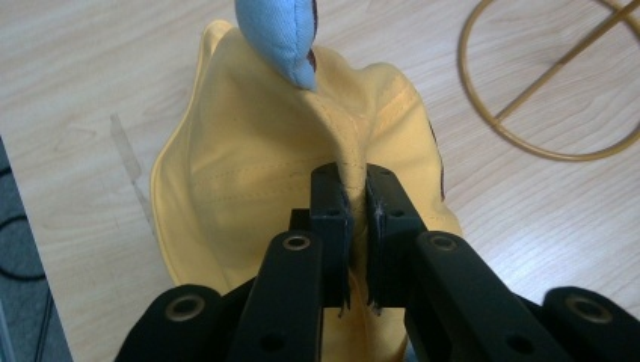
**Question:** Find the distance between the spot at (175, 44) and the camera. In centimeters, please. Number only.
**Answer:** 26.5

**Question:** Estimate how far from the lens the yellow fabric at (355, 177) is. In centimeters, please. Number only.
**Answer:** 9.7

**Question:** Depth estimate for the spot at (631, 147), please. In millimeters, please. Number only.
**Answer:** 248

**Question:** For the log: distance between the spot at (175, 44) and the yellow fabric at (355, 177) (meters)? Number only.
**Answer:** 0.238

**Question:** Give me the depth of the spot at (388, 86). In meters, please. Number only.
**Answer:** 0.146

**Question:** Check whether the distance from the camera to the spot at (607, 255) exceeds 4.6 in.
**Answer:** yep

